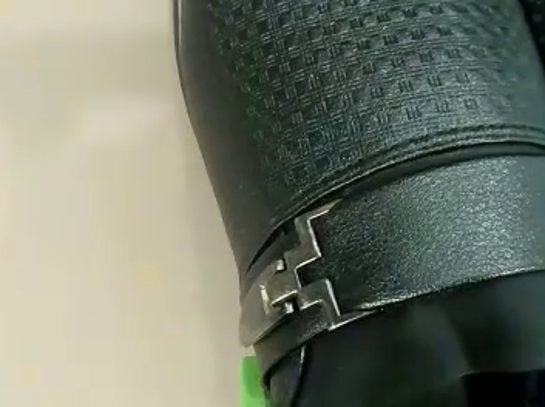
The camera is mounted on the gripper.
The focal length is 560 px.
[request] How much distance lies between the buckled shoe at <389, 102> and the surface at <365, 290>, point to point? Answer in millimeters.
[reply] Roughly 37 millimetres
[request] Can you tell how far the buckled shoe at <389, 102> is from the camera? Answer in millimeters.
[reply] Roughly 108 millimetres
[request] Please report the distance between the lens and the surface at <274, 47>. Answer in millimeters.
[reply] Roughly 118 millimetres
[request] Is the camera more than 69 millimetres away from the surface at <47, 8>?
[reply] Yep
[request] does the camera sit more than 200 millimetres from the surface at <365, 290>
[reply] Nope
[request] Let me know the depth of the surface at <19, 404>. Answer in millimeters.
[reply] Roughly 182 millimetres
[request] Quick one: depth of the surface at <267, 380>? Answer in millimeters.
[reply] Roughly 117 millimetres
[request] Compute the depth of the surface at <232, 276> in camera coordinates. Answer in millimeters.
[reply] Roughly 188 millimetres
